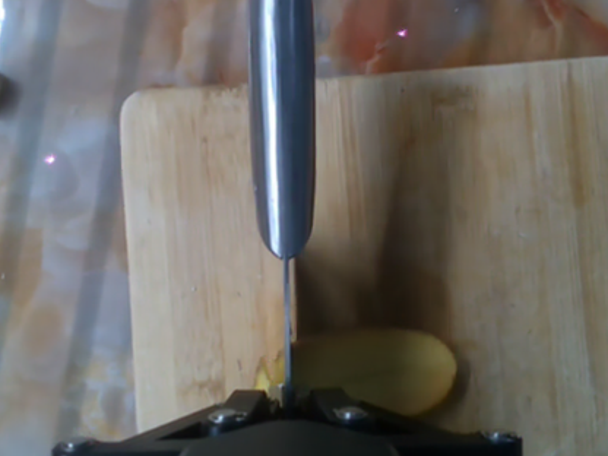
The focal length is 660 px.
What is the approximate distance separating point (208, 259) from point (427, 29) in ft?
0.473

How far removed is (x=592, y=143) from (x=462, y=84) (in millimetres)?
61

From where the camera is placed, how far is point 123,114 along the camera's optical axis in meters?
0.283

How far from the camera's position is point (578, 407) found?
11.22 inches

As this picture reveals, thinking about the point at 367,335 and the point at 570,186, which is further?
the point at 570,186

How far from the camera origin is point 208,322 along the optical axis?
11.12 inches

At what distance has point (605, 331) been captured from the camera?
28.5 centimetres

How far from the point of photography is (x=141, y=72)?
0.990 ft

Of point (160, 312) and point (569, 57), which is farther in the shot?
point (569, 57)

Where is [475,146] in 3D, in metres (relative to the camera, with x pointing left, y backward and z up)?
(-0.074, -0.285, 0.035)

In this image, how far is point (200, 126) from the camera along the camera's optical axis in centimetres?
28.3

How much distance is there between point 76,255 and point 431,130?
0.554ft

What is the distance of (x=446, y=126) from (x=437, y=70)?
24 millimetres

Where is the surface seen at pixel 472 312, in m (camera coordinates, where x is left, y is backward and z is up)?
(-0.073, -0.285, -0.036)

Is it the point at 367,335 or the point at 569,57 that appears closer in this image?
the point at 367,335

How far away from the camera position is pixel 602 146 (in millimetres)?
285

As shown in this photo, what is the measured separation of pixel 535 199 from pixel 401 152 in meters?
0.061

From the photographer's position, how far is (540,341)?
0.935 feet

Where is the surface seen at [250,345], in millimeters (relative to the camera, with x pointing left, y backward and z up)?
(23, -283, -50)

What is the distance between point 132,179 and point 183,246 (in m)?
0.036

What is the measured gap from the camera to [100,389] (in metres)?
0.301
